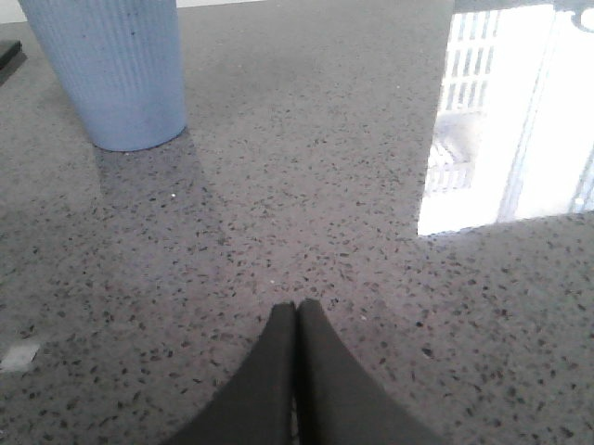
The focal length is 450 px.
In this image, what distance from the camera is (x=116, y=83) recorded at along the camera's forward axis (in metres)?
0.232

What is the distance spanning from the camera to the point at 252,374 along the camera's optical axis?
8.1 cm

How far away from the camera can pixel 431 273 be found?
17.5 cm

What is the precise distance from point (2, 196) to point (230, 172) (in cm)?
11.2

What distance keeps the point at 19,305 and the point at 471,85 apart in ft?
0.975

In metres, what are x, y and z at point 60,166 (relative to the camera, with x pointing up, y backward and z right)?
(0.025, -0.249, -0.130)

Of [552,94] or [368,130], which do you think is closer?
[368,130]

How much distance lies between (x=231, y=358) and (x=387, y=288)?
6.2cm

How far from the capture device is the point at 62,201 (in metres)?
0.222

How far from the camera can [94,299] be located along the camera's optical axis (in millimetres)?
170

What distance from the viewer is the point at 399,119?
11.17 inches

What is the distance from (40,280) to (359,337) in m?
0.125

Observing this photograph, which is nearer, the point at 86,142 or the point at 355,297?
the point at 355,297

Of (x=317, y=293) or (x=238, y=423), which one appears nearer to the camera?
(x=238, y=423)

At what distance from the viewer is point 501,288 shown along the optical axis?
0.168 m

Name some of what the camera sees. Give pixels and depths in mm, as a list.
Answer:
- cup (107,69): 226 mm

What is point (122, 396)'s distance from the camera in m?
0.138

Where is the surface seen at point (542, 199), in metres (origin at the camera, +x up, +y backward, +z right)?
(0.006, -0.211, 0.112)
